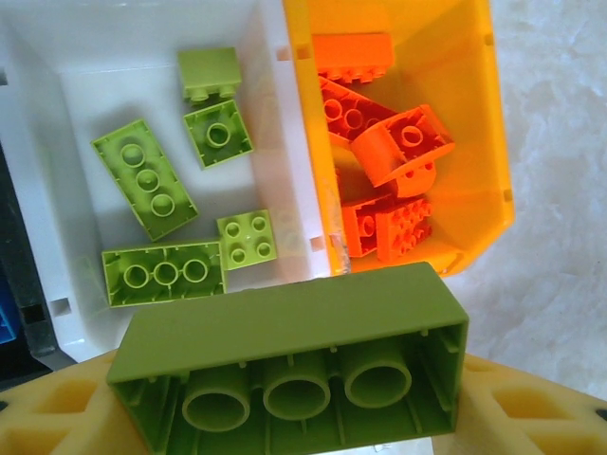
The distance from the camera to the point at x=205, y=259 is 8.2 inches.
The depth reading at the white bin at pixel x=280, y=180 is 7.7 inches.
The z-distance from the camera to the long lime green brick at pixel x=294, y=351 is 2.6 inches.
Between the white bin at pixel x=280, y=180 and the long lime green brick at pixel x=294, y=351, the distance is 5.5 inches.
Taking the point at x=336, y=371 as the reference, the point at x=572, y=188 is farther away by 10.4 inches.
